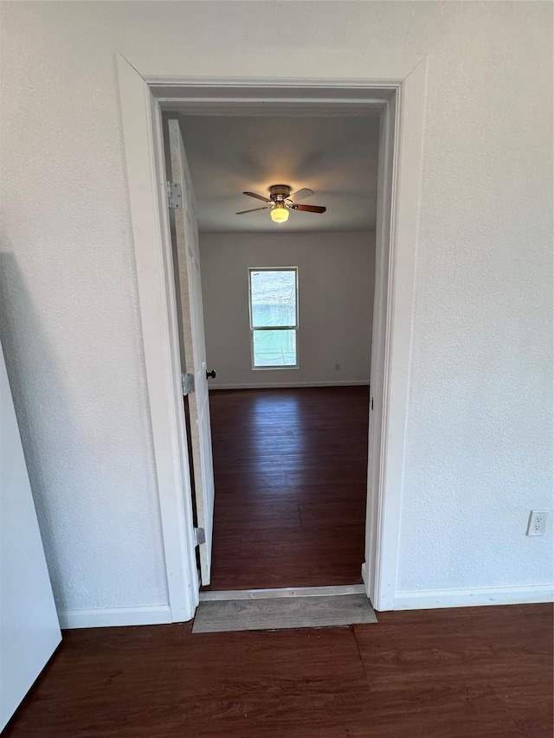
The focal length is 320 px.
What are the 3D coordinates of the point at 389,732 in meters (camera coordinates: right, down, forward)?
(0.37, 1.21, 1.05)

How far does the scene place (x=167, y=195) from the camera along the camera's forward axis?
1.19m

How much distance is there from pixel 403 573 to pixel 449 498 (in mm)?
406

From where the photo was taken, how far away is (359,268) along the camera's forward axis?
5.06 metres

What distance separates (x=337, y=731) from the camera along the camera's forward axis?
41.1 inches

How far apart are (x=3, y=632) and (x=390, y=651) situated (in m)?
1.42

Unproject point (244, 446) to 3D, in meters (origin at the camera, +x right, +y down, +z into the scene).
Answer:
(-0.32, 0.77, 3.12)

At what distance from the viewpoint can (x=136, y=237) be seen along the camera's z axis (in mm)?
1077

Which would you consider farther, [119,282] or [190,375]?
[190,375]

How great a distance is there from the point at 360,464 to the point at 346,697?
5.60ft

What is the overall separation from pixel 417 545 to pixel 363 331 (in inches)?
166

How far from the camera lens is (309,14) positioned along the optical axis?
970 mm

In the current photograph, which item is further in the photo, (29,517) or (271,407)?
(271,407)

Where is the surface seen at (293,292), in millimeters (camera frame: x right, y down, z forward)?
(275, -1239, 5129)

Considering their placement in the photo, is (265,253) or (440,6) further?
(265,253)

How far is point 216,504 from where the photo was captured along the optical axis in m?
2.21

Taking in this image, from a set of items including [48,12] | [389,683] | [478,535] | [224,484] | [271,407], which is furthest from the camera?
[271,407]

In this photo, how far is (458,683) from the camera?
1179 millimetres

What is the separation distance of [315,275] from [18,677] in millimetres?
4957

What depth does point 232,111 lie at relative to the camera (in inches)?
45.1

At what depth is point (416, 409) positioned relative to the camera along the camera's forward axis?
1.26m

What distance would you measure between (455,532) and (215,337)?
4.35m

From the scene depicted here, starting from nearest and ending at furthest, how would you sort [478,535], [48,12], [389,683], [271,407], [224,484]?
[48,12] < [389,683] < [478,535] < [224,484] < [271,407]
